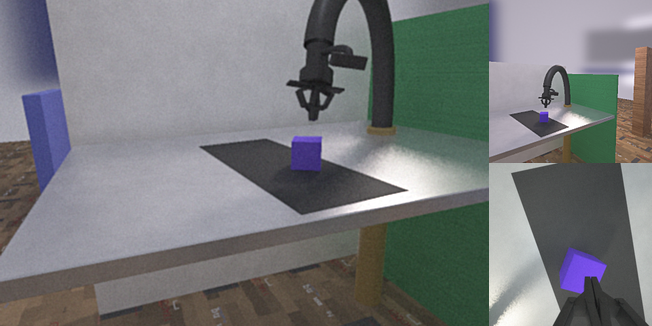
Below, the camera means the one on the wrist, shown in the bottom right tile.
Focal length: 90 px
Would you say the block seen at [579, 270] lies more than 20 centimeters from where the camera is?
no
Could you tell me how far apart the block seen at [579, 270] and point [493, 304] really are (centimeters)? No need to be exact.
approximately 20 centimeters
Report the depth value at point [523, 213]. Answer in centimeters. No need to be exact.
approximately 18 centimeters
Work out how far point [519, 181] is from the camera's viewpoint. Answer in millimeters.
approximately 171 millimeters
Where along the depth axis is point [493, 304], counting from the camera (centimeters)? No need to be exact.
approximately 20 centimeters
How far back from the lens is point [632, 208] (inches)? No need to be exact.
approximately 8 inches
